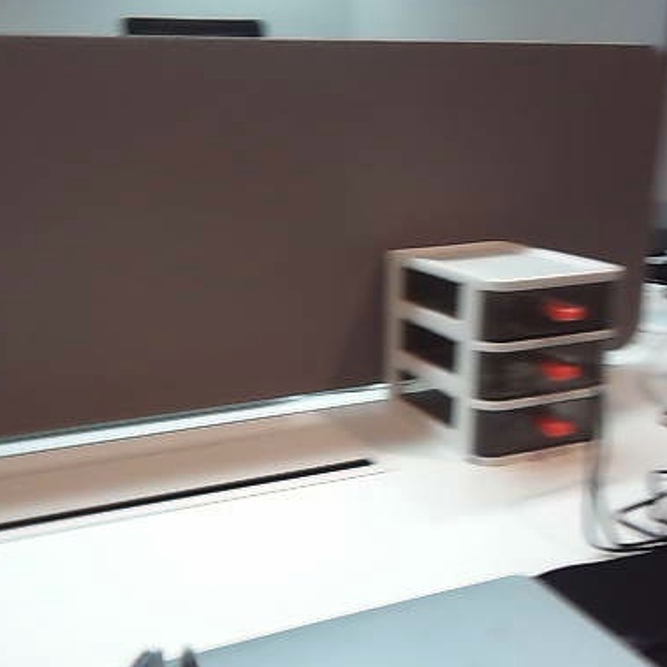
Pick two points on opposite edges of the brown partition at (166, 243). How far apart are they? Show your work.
True span ≈ 31.7 cm
Edges: (166, 39), (166, 412)
Apparent span = 412 - 39 = 373 px
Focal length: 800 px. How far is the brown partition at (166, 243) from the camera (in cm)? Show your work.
Distance from the camera = focal length * true span / apparent span = 800 * 31.7 / 373 = 68.0 cm
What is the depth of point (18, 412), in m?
0.687
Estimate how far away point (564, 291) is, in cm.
63.8
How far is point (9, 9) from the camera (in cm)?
225.9
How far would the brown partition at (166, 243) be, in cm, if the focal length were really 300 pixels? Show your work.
Distance from the camera = focal length * true span / apparent span = 300 * 31.7 / 373 = 25.5 cm
